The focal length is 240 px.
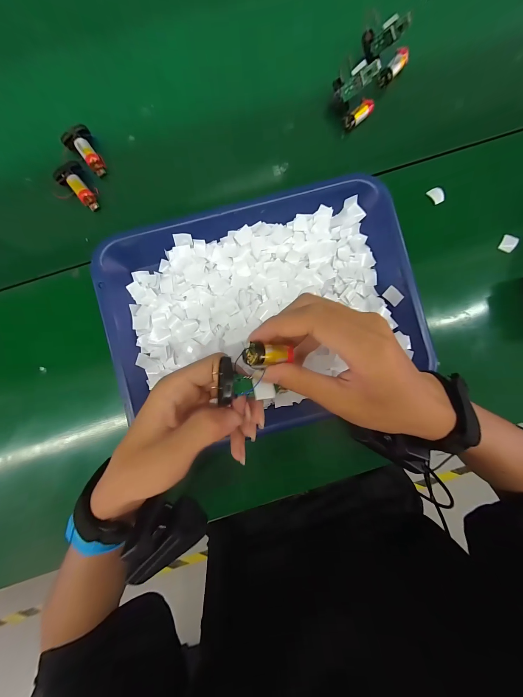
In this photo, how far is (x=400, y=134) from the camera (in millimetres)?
394

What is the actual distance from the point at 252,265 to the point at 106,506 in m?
0.258

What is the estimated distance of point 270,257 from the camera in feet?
0.936

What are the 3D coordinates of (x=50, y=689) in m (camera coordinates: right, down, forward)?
(-0.178, 0.288, 0.203)

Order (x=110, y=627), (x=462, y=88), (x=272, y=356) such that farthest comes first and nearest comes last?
(x=462, y=88), (x=110, y=627), (x=272, y=356)

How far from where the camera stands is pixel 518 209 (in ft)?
1.247

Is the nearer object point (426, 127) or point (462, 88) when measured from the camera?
point (462, 88)

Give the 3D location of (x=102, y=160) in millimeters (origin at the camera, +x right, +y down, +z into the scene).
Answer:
(-192, -227, 290)

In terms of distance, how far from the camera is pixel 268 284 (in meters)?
0.281

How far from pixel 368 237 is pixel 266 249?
123mm

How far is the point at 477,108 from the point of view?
0.346m

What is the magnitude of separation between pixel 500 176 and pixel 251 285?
47.0 cm

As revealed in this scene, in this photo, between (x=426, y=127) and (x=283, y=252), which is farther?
(x=426, y=127)

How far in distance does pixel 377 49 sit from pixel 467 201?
308 mm

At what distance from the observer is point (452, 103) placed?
1.145ft

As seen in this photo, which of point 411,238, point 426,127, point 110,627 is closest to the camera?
point 110,627

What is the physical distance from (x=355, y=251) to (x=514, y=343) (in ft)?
0.831

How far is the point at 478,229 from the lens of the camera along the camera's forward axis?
442 millimetres

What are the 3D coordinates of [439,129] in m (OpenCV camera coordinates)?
(0.274, -0.338, 0.372)

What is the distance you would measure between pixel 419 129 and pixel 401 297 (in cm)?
32.5

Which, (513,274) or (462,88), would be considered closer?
(462,88)

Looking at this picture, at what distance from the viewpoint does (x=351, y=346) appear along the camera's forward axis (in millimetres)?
135

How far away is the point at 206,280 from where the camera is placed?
0.920 ft
